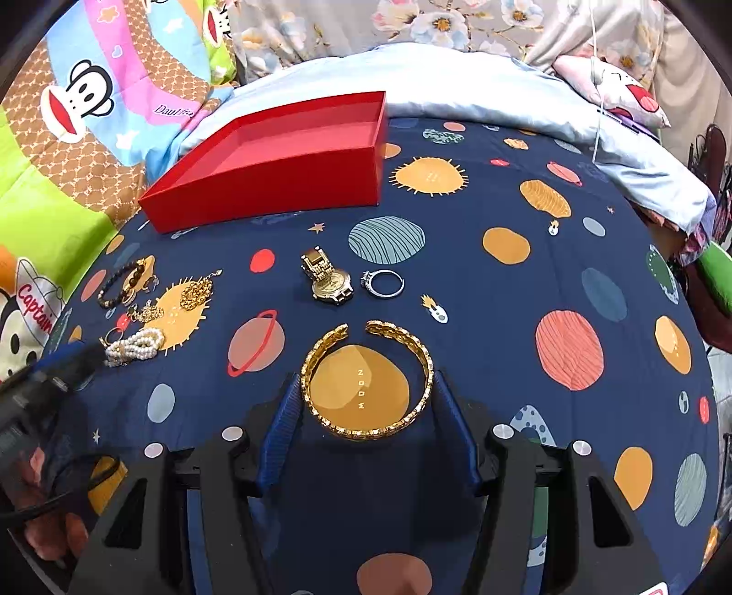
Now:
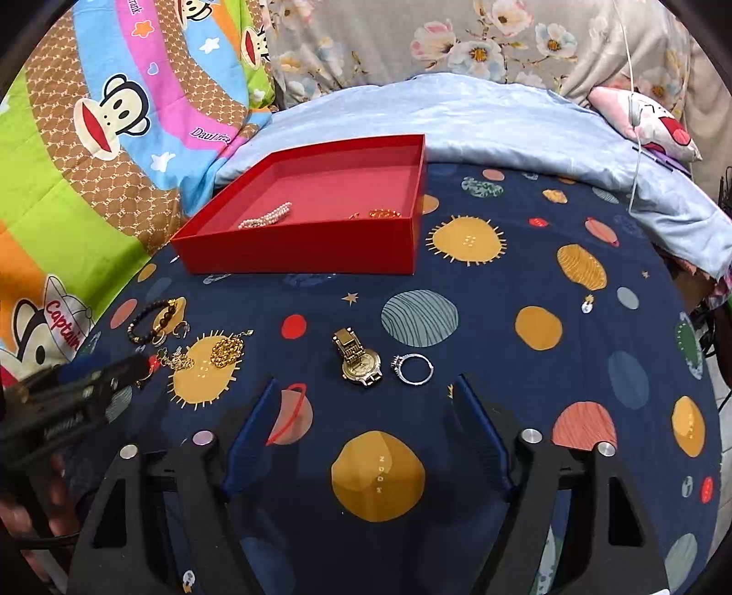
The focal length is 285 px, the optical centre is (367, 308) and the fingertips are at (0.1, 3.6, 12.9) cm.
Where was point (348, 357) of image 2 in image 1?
[317, 275]
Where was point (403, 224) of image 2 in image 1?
[365, 154]
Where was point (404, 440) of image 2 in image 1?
[381, 351]
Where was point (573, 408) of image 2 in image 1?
[552, 316]
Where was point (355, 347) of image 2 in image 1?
[323, 264]
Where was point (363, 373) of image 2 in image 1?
[334, 290]
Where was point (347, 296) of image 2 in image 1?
[314, 227]
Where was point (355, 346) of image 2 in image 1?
[323, 263]
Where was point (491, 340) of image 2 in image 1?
[460, 257]
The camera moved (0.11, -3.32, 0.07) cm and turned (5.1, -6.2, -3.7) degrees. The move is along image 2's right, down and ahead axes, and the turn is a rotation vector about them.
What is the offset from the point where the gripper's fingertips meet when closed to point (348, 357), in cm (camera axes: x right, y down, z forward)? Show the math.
Same point in image 1: (317, 275)
Lens distortion: small
With the camera's turn undone = (317, 275) rotated by (-5.1, 6.2, 3.7) degrees = (350, 299)
Disparity in y = 299 − 357 = -58 px
Pixels from centre = 299 − 308 = -9 px
Depth = (focal length × move down − pixels from centre × move ahead) / disparity = (285 × (-3.32) − (-9) × 0.07) / (-58) = (-946.2 − (-0.63)) / (-58) = -945.57 / (-58) = 16.3 cm
Right of the camera = (x − centre x) × depth / focal length = (348 − 367) × 16.3 / 285 = -1.1 cm
Down from the camera = (y − centre y) × depth / focal length = (357 − 308) × 16.3 / 285 = 2.8 cm
Offset = (right, down, depth) − fingertips = (-1.1, 2.8, 16.3) − (0.1, 3.6, 12.9) = (-1.2, -0.8, 3.4) cm
Is that point where the fingertips would close? no
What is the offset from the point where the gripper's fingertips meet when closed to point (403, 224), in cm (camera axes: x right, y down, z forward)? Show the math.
Same point in image 1: (365, 154)
Lens distortion: too large to triangulate
Depth by eye ≈ 17.7 cm
Right of the camera ≈ 2.3 cm
Down from the camera ≈ -5.4 cm
Offset = (right, down, depth) − fingertips = (2.3, -5.4, 17.7) − (0.1, 3.6, 12.9) = (2.2, -9.0, 4.8) cm
Is that point where the fingertips would close? no
